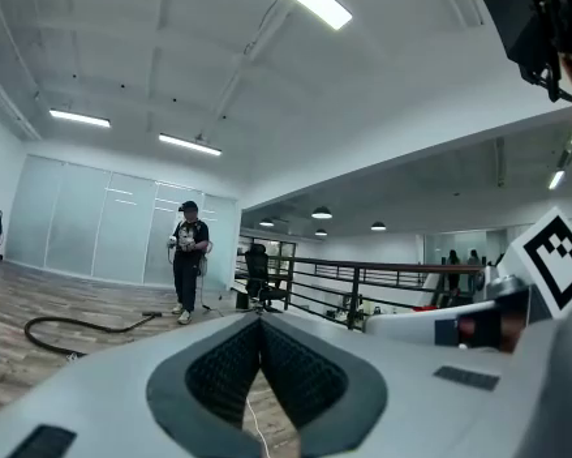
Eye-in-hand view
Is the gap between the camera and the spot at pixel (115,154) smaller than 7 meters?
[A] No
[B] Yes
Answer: [B]
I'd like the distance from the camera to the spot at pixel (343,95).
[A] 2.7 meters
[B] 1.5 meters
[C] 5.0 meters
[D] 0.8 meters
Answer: [A]
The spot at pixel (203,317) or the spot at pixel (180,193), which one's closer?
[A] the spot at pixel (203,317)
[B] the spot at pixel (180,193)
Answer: [A]
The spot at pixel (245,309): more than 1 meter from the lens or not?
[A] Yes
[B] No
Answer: [A]
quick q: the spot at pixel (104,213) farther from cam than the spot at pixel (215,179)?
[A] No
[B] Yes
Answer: [A]
